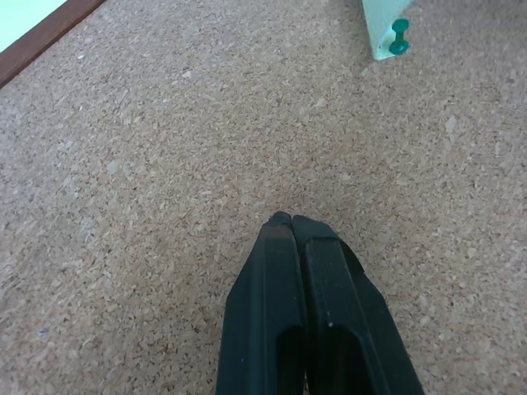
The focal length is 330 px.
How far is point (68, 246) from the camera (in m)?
0.11
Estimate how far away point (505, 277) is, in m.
0.09
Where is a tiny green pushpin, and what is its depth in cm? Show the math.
Location: (399, 45)
Edge pixels: (398, 19), (398, 54)
Apparent size = 54 - 19 = 35 px
True size ≈ 1.4 cm
Depth = focal length × true size / apparent size = 330 × 1.4 / 35 = 13.2 cm
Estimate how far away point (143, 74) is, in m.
0.15
